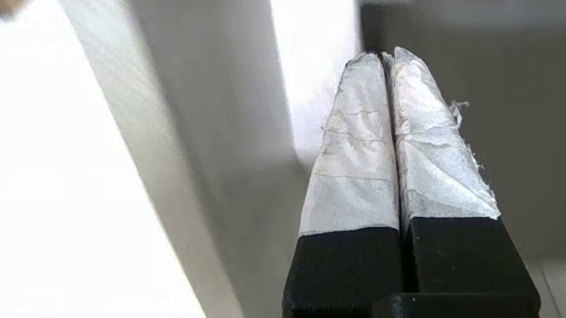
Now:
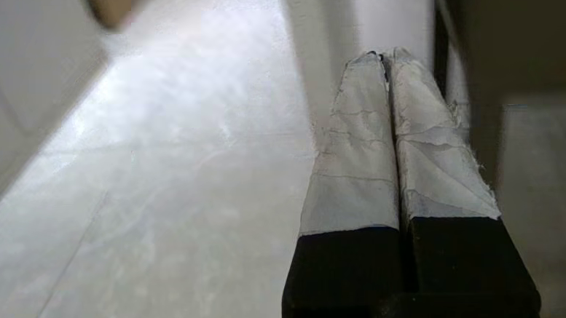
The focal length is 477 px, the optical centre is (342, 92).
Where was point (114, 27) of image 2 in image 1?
[7, 11]
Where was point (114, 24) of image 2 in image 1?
[8, 8]
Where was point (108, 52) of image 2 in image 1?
out of view
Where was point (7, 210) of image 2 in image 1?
out of view
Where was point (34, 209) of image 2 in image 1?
out of view
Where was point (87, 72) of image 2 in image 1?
out of view
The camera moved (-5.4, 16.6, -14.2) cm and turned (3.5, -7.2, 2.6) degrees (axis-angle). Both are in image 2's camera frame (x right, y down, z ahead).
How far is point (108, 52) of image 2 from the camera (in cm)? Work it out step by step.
Match in image 1: out of view, so can't triangulate
Depth by eye: about 196.9 cm
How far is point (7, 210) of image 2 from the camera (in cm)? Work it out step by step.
Match in image 1: out of view, so can't triangulate
Depth by eye: about 127.8 cm
